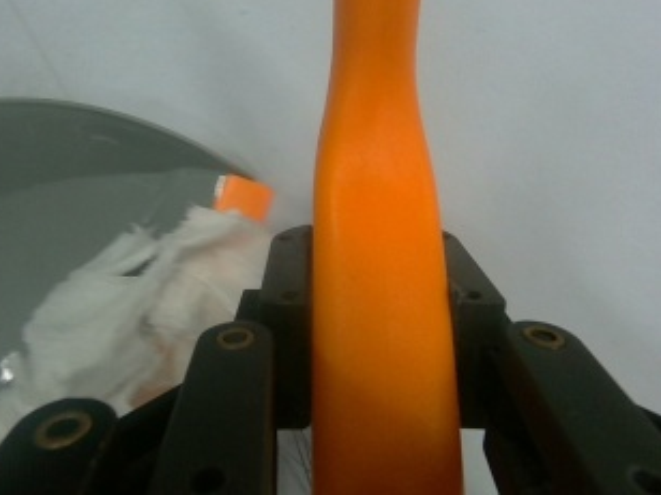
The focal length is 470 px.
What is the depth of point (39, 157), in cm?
17.5
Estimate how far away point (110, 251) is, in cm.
16.6
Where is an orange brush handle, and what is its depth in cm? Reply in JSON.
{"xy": [387, 453], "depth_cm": 6.8}
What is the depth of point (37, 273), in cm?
16.6
